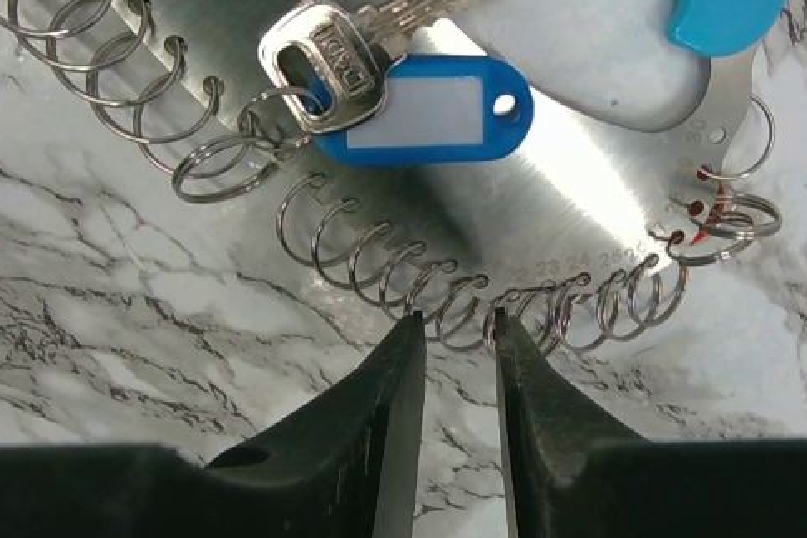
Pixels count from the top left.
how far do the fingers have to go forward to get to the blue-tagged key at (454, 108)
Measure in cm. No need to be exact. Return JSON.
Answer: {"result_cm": 3}
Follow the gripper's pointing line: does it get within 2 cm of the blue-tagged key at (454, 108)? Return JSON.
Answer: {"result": false}
